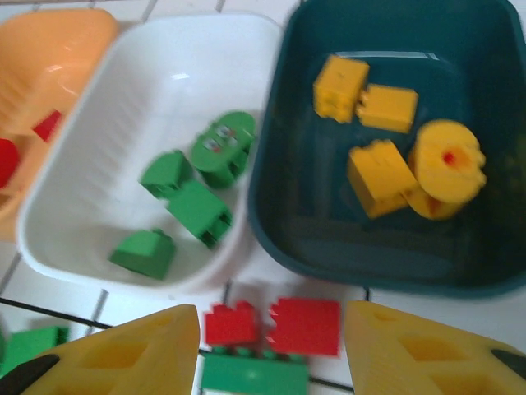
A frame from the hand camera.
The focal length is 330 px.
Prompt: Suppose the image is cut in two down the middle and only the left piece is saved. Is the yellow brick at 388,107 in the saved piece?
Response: No

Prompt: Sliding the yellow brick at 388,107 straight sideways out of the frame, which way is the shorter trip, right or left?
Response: Right

